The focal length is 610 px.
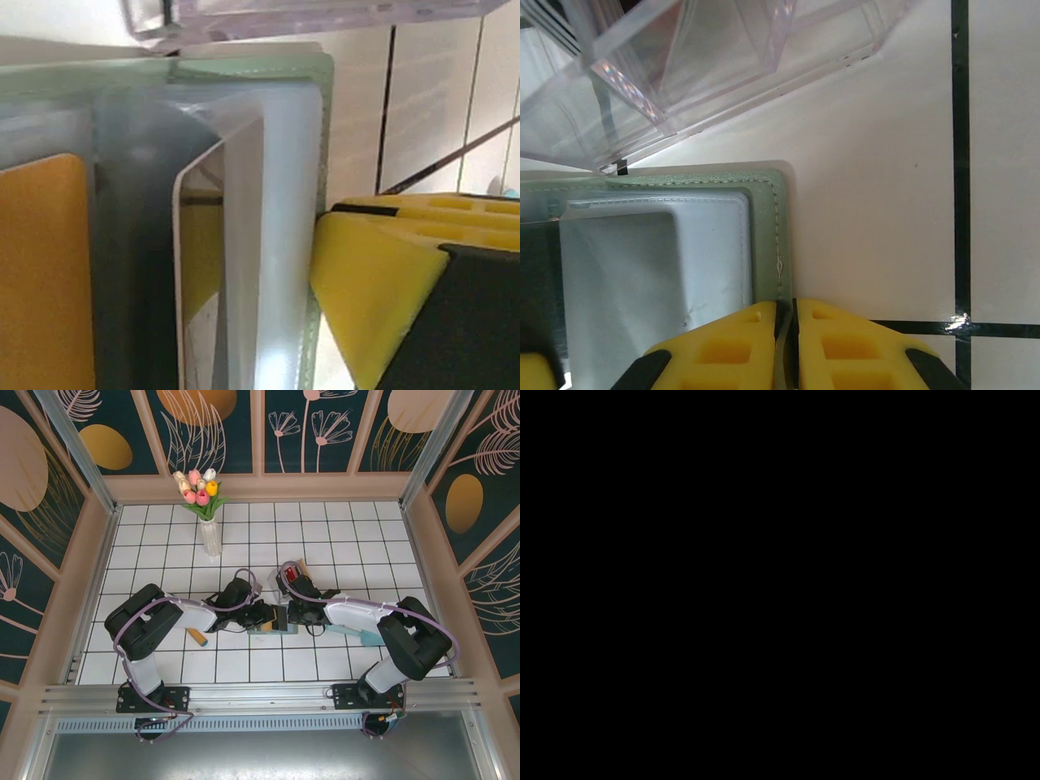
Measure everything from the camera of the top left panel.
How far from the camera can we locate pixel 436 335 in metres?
0.12

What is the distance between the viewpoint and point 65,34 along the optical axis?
8.1cm

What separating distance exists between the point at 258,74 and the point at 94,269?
0.193 ft

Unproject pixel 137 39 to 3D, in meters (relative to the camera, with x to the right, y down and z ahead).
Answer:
(-0.019, -0.024, 0.093)

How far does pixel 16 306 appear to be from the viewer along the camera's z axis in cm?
6.9

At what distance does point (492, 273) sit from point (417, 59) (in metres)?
0.11

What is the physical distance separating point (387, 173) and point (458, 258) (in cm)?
8.6

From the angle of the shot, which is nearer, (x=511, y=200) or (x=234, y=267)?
(x=234, y=267)

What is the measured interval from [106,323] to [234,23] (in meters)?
0.06

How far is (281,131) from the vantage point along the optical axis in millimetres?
131

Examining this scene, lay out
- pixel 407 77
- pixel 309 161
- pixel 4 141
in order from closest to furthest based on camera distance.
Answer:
pixel 4 141 < pixel 309 161 < pixel 407 77

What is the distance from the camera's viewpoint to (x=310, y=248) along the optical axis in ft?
0.48

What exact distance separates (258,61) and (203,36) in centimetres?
2.2

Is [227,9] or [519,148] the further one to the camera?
[519,148]

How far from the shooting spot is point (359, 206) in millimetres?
153

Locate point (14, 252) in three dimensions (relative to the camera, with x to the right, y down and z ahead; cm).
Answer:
(-2.9, 0.7, 6.8)

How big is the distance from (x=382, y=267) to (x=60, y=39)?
0.08 m

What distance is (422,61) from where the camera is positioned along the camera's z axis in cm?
21.1

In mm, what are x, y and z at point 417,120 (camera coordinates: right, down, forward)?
(54, -26, 218)

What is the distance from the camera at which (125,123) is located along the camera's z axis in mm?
89

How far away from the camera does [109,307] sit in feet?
0.28

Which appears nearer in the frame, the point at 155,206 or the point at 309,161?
the point at 155,206

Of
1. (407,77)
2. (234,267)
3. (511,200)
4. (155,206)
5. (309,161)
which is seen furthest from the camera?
(407,77)
